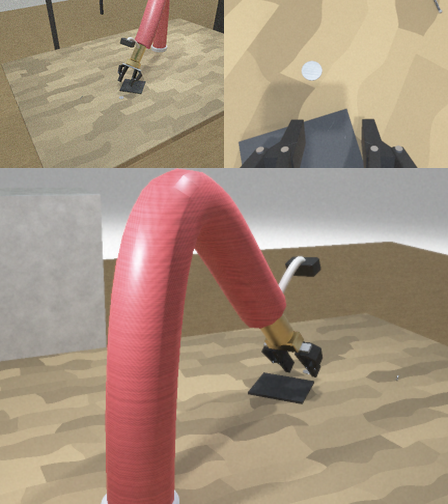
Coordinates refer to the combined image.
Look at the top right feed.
(1) Could you estimate how far the coin @ (x=311, y=70) is from the camera? Measure in centimetres. Reply in plain English.
Solution: About 21.0 cm from the camera.
(2) Between the tile @ (x=321, y=164) and the coin @ (x=311, y=70), how far is it? Measure in centimetres. Reply in plain English.
Solution: It comes to 8.5 cm.
(3) Please estimate how far pixel (x=389, y=131) lies from the bolt @ (x=437, y=5). Measure in centimetres. Reply in plain English.
Solution: Somewhere around 15.8 cm.
